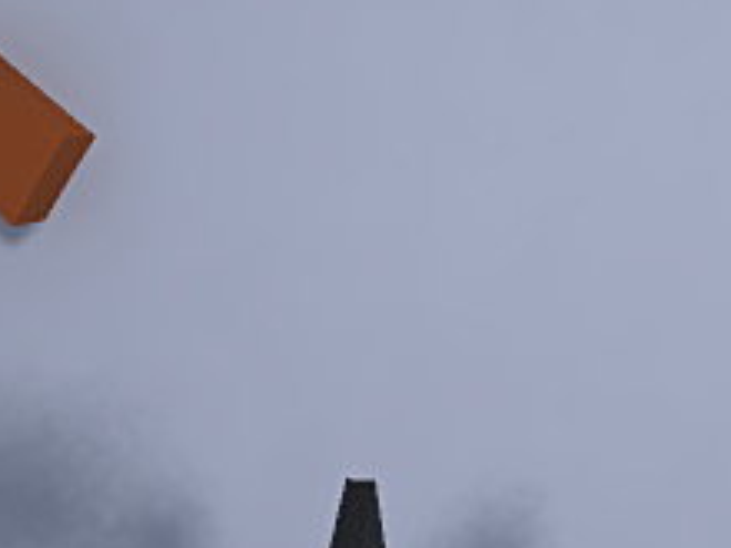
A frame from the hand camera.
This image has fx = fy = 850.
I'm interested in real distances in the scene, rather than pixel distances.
the spot at pixel (476, 134) to the spot at pixel (247, 224) straight line	5.4 cm
the spot at pixel (476, 134) distance from viewpoint	17.7 cm
3D distance between the spot at pixel (317, 423) and the spot at pixel (529, 250)	6.2 cm
camera range to the spot at pixel (247, 224)	18.7 cm
the spot at pixel (529, 250) distance to camera	17.9 cm
the spot at pixel (317, 423) distance to camera	19.1 cm
